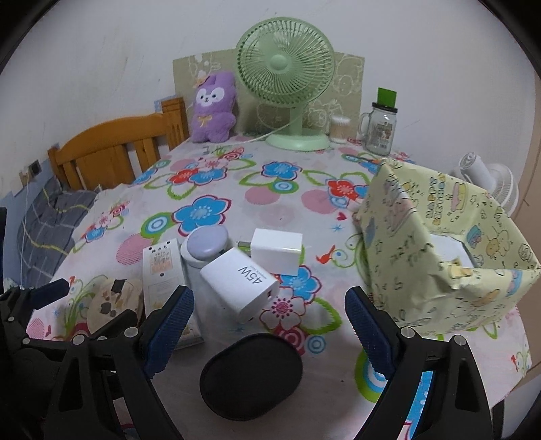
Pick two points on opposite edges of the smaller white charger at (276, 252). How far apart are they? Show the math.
Actual span ≈ 4.4 cm
Opposite edges: (250, 249), (300, 255)
Span in pixels = √((300 − 250)² + (255 − 249)²) = 50 px
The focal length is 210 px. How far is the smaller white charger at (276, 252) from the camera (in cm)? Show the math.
Distance from the camera = focal length × actual span / span in pixels = 210 × 4.4 / 50 = 18.5 cm
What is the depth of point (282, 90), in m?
0.358
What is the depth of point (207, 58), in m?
0.450
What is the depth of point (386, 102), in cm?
38.5
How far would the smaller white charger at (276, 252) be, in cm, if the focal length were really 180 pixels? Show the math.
Distance from the camera = focal length × actual span / span in pixels = 180 × 4.4 / 50 = 15.8 cm
